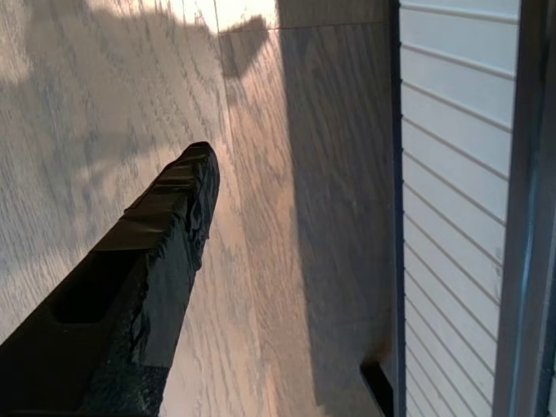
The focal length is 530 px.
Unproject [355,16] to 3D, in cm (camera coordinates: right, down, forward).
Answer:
(5.8, -14.3, 38.6)

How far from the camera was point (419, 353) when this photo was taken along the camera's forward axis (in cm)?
33.8

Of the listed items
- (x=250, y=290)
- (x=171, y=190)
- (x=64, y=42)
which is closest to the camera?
(x=171, y=190)

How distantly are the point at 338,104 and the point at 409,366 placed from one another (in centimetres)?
20.4

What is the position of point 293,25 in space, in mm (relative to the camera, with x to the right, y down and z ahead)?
(12, -132, 381)

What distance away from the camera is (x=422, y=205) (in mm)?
289

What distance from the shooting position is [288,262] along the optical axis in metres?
0.46

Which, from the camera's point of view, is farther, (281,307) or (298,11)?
(281,307)

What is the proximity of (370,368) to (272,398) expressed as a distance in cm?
9.9

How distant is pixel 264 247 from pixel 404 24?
233 mm

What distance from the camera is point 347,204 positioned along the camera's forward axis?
1.454 feet

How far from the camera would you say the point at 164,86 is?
384 millimetres

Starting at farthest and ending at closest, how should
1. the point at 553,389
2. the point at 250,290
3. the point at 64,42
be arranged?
the point at 250,290, the point at 64,42, the point at 553,389

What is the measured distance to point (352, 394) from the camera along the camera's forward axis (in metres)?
0.53

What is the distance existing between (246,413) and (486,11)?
17.21 inches

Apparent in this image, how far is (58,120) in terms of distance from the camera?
0.38m

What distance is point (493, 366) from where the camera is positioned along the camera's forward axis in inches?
9.08

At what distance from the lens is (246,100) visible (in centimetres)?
39.6

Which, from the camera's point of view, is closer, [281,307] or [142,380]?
[142,380]

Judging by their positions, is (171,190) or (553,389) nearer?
(171,190)

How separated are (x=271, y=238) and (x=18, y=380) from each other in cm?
37.2

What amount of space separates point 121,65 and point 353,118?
0.17 meters

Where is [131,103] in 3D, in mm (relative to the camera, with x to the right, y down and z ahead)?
(-99, -73, 385)
